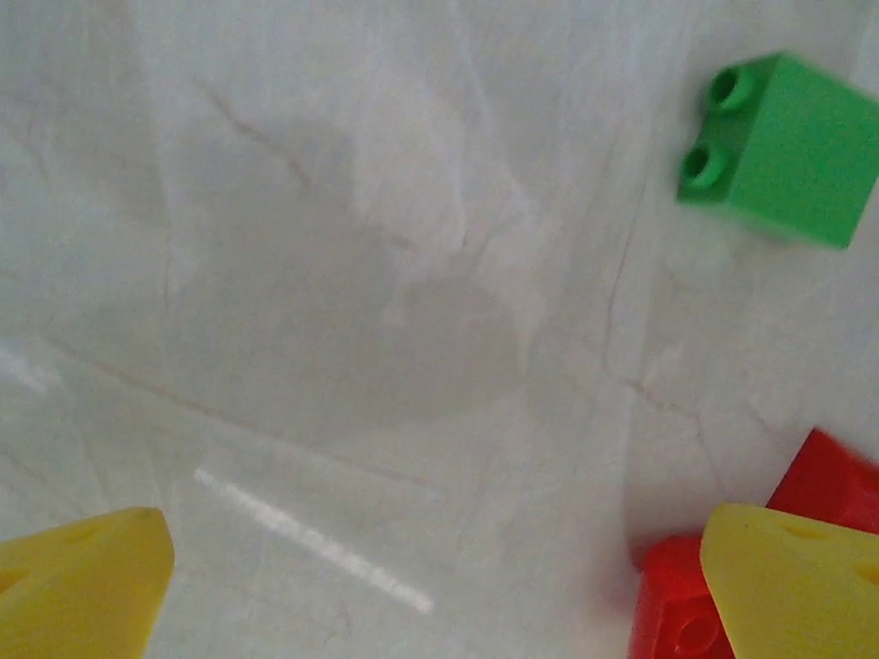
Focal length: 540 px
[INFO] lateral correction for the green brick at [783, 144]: Right
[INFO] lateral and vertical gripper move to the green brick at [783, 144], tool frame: 2.9 in right, then 2.3 in up
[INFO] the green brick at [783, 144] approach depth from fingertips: 2.0 in
